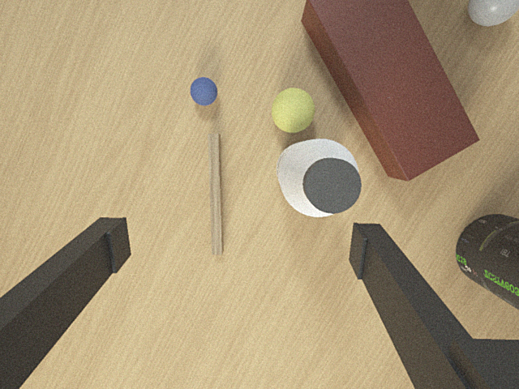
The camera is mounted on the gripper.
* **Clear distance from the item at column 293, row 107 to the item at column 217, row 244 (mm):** 54
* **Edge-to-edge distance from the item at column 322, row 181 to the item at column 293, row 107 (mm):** 10
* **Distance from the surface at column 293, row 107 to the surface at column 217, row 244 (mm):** 151
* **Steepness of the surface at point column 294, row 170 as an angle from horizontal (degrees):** 66
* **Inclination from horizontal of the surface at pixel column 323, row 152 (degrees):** 66
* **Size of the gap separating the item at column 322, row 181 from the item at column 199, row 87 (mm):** 81
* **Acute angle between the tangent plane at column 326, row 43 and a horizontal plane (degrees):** 90
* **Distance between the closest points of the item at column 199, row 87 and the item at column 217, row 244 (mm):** 27
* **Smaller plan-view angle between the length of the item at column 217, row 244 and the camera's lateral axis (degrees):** 89
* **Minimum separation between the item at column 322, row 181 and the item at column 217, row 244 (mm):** 55
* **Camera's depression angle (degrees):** 82
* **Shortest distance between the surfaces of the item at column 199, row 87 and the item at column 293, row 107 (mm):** 53
